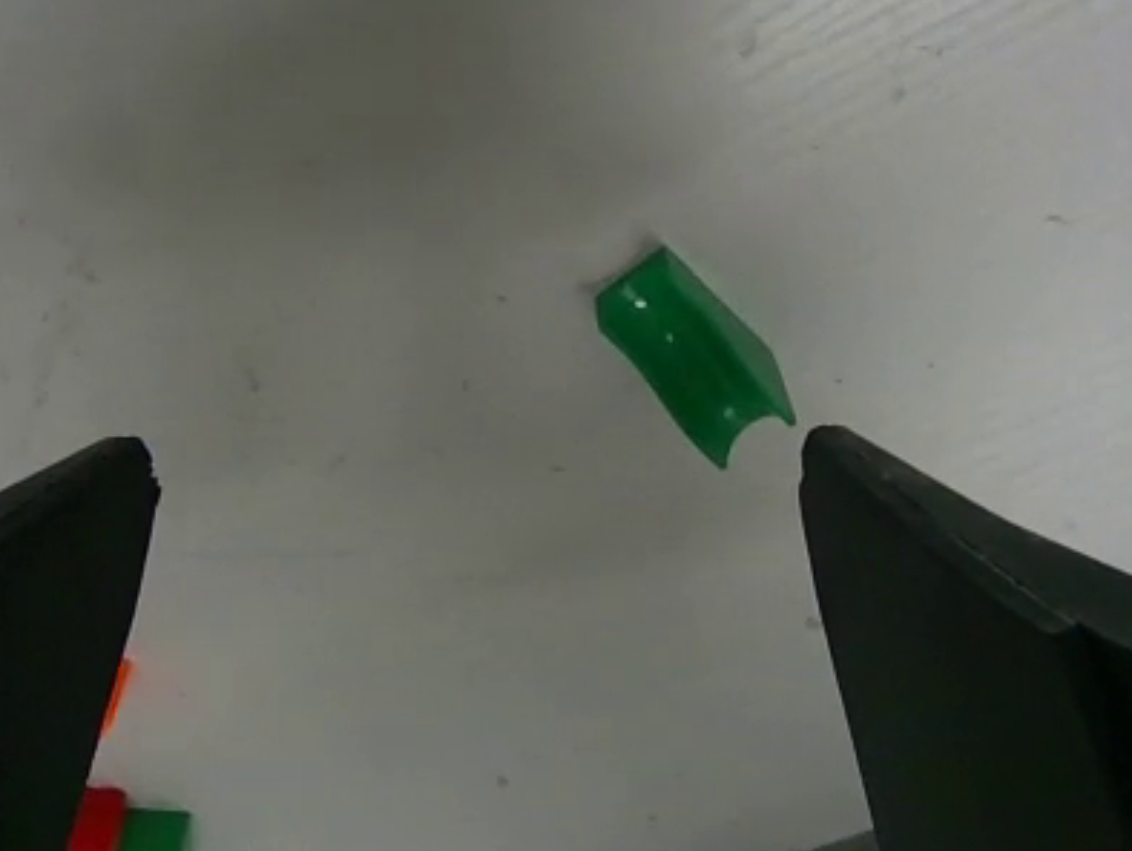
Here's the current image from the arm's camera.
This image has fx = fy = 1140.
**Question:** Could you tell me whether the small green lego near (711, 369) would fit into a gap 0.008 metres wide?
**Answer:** No

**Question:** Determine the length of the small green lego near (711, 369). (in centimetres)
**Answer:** About 3.3 centimetres

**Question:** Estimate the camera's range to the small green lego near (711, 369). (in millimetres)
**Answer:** About 188 millimetres

